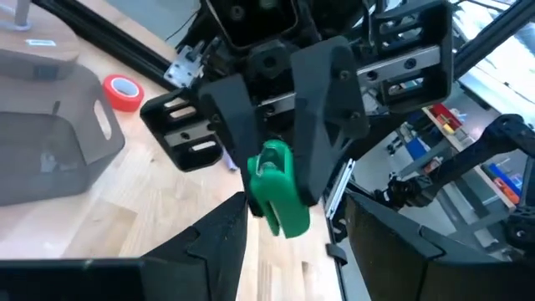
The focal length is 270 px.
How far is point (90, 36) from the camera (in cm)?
48.0
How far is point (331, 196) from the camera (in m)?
0.652
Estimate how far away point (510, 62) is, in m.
3.789
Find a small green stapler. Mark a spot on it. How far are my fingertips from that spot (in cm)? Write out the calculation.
Where the fingertips would meet: pixel (294, 200), depth ~ 11.0 cm
Small green stapler: pixel (276, 188), depth ~ 9.4 cm
Ahead = object depth - fingertip depth = 9.4 - 11.0 = -1.6 cm
Right of the fingertips ~ -0.8 cm
Down from the fingertips ~ -0.7 cm
Total distance = sqrt(ahead**2 + right**2 + down**2) = sqrt((-1.6)**2 + (-0.8)**2 + (-0.7)**2) = 1.9 cm
